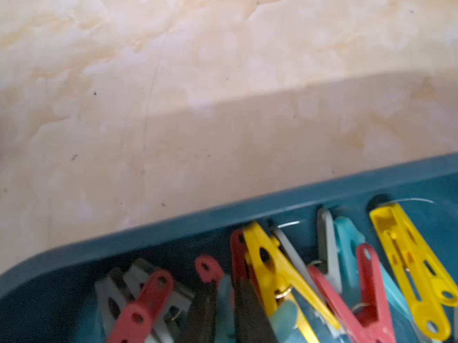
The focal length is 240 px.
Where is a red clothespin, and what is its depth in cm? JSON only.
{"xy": [132, 328], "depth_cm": 8.8}
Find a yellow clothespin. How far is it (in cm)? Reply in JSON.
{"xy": [413, 260], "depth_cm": 11.3}
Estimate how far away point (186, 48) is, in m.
0.15
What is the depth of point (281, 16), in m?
0.15
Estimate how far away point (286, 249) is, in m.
0.12
